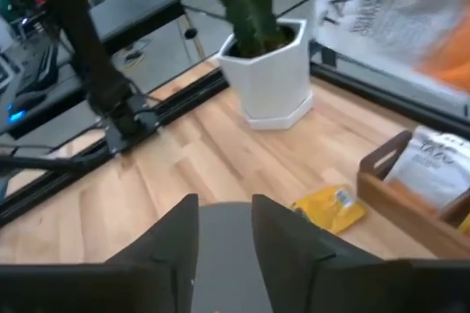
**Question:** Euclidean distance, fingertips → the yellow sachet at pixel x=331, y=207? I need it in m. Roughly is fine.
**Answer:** About 0.28 metres from the yellow sachet at pixel x=331, y=207.

